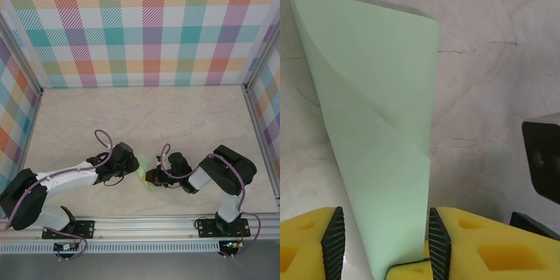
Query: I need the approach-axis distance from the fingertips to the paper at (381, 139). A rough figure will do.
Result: 0.06m
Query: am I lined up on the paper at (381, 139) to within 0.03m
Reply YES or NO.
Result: YES
